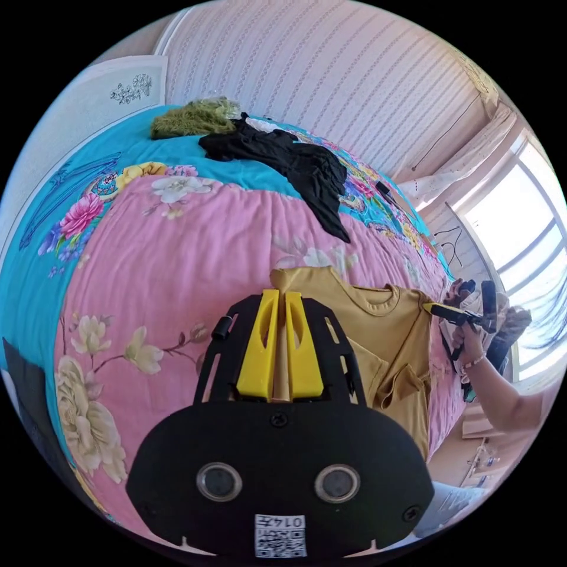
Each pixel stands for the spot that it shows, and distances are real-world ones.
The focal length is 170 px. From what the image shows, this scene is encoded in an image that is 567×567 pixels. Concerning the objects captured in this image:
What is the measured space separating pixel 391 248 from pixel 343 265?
32.9 cm

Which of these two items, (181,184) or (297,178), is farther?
(297,178)

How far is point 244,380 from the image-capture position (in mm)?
63

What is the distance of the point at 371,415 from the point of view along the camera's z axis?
44 mm

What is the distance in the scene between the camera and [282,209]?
1.266ft

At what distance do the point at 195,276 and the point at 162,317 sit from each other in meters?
0.079

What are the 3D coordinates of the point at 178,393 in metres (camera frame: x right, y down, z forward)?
(-0.138, 0.134, 0.162)

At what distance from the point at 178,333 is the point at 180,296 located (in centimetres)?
5.3

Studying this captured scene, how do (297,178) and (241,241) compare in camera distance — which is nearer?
(241,241)

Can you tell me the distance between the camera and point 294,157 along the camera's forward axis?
1.790 ft

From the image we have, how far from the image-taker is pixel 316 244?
37.0 cm

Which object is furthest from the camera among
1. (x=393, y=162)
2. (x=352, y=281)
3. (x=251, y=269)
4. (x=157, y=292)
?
(x=393, y=162)

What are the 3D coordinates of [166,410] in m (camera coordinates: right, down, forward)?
(-0.154, 0.156, 0.145)

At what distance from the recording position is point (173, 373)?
0.169 metres

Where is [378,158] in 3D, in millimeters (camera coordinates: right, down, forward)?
(985, -1381, 1276)

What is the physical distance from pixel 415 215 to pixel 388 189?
0.517 m

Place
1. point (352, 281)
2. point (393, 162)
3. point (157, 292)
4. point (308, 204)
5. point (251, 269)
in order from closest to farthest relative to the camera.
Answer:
point (157, 292) → point (251, 269) → point (352, 281) → point (308, 204) → point (393, 162)

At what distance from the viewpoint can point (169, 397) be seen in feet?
0.506

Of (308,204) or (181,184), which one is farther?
(308,204)

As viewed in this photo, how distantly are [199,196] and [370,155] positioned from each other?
73.08 inches

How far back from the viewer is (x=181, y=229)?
0.252m

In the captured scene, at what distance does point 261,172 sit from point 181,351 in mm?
516

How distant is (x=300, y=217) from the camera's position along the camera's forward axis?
39.9cm
